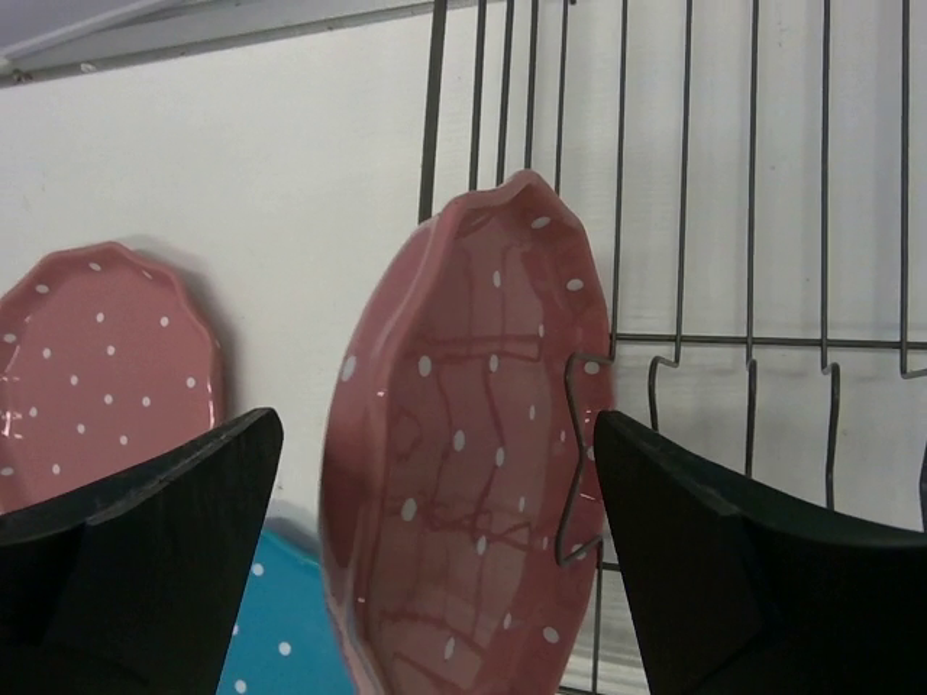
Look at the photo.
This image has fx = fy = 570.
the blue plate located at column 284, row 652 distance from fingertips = 24.4 centimeters
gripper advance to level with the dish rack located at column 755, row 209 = 14.7 centimeters
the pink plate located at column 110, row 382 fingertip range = 30.9 centimeters
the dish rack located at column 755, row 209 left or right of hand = right
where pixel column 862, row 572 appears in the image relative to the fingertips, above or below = below
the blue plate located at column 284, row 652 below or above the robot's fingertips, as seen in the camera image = below
